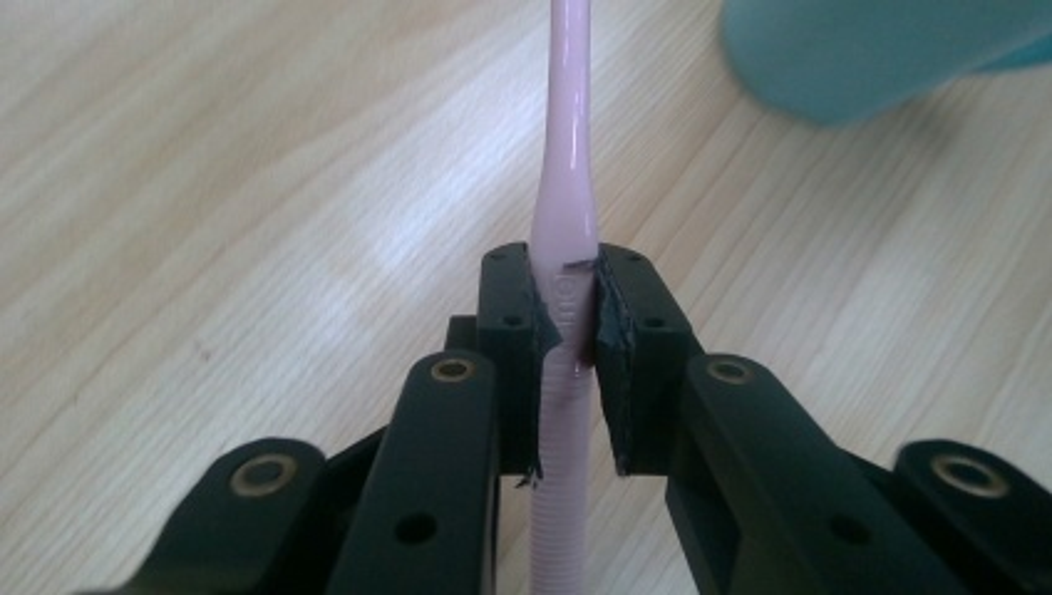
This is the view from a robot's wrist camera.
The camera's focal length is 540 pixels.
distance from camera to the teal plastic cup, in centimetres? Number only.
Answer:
16.6
